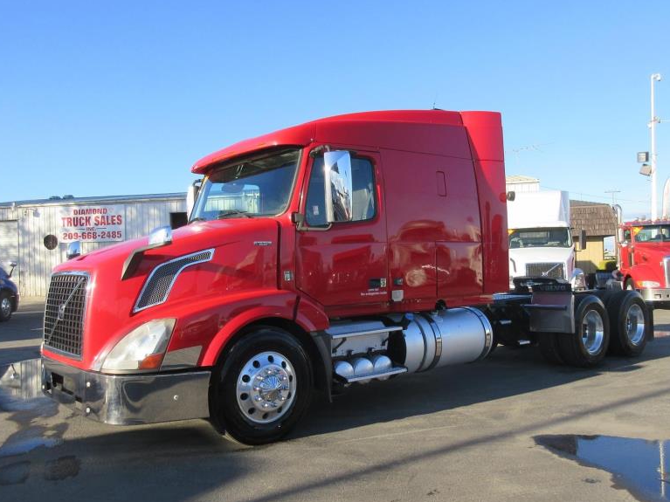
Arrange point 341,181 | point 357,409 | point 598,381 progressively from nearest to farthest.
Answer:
point 341,181 → point 357,409 → point 598,381

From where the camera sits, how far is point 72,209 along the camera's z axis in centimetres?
2760

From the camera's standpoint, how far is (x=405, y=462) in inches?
186

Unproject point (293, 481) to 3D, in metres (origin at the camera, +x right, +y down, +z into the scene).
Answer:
(-0.31, 1.69, 4.34)

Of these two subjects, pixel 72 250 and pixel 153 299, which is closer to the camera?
pixel 153 299

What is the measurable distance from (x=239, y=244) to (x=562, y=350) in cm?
547

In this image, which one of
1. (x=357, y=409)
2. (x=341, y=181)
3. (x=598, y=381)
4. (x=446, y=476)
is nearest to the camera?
(x=446, y=476)

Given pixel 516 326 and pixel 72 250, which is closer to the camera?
pixel 72 250

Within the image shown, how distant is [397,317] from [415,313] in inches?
14.3

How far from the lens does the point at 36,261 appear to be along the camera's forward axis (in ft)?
91.4

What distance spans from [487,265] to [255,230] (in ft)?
10.7

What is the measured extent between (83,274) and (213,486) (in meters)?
2.12

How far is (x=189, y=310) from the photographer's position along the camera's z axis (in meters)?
4.87

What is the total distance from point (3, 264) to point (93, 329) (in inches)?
1027

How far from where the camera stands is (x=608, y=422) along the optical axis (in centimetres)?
576

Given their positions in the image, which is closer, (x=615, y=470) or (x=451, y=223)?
(x=615, y=470)

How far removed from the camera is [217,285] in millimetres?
5124

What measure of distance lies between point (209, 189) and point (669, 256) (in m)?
15.8

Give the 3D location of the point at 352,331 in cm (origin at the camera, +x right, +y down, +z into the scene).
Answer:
(18, 81, 601)

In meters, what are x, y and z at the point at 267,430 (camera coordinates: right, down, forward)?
(-0.58, 1.56, 5.16)

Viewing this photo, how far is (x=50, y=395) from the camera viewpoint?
17.7 feet

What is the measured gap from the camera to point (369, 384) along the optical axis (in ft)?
26.1

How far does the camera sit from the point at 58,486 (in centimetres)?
429
